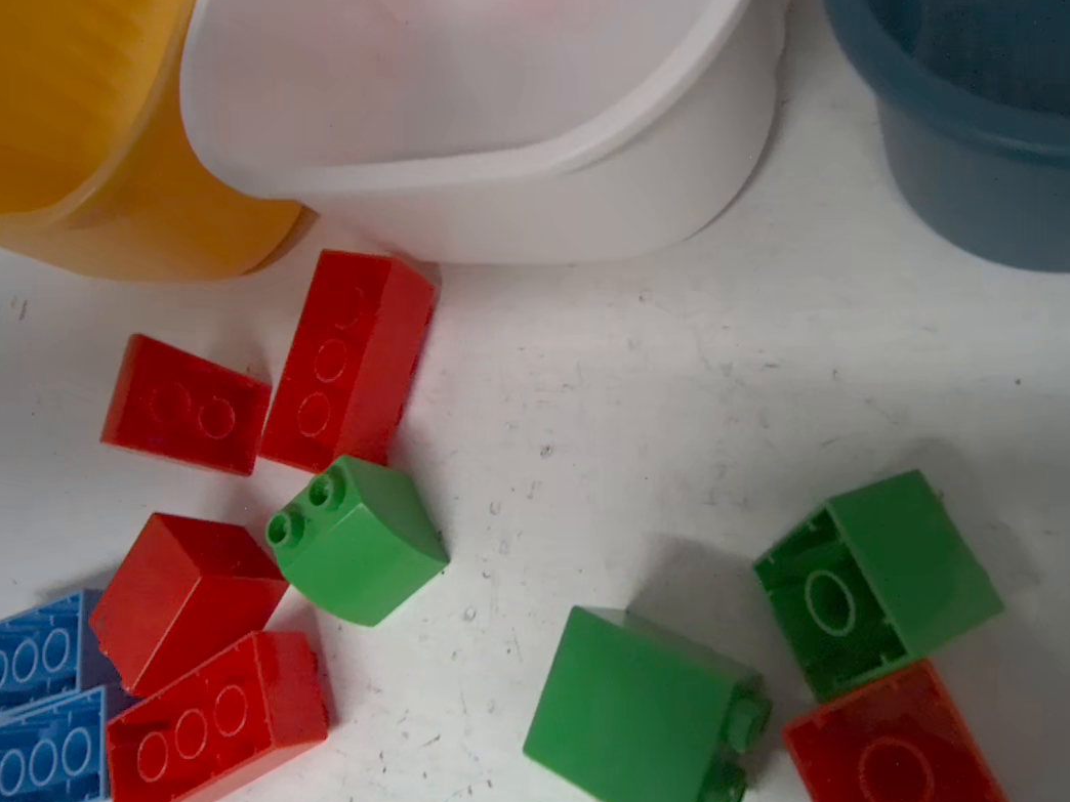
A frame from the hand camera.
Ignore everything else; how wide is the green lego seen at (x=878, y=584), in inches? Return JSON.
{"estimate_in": 1.6}
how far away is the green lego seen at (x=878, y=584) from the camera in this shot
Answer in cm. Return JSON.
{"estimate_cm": 12.9}
